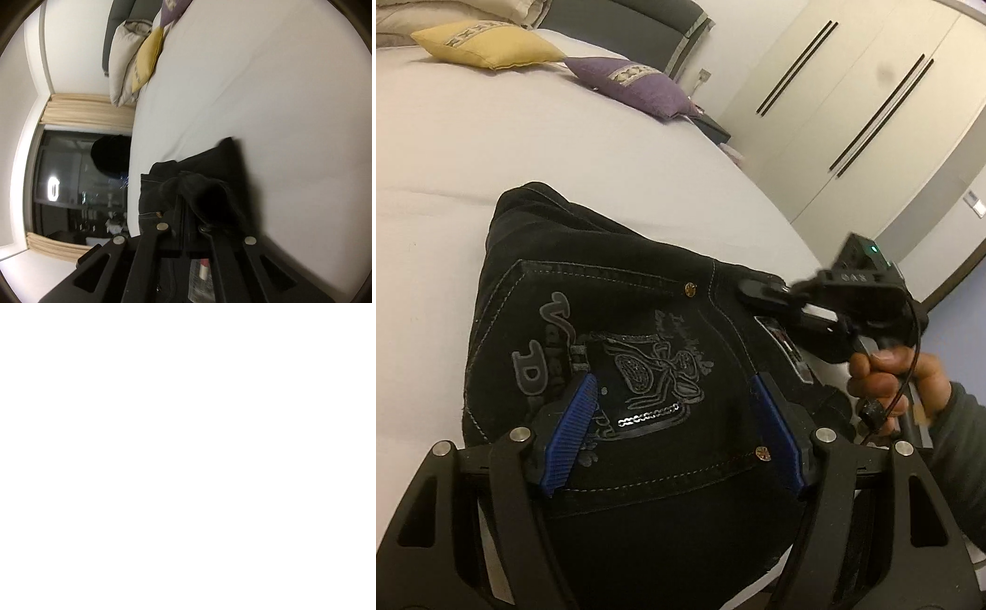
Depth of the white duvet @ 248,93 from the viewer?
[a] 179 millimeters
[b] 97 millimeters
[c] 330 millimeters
b
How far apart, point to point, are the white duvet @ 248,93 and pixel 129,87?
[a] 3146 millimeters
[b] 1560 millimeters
b
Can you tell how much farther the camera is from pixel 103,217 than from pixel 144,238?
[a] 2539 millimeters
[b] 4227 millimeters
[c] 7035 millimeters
a
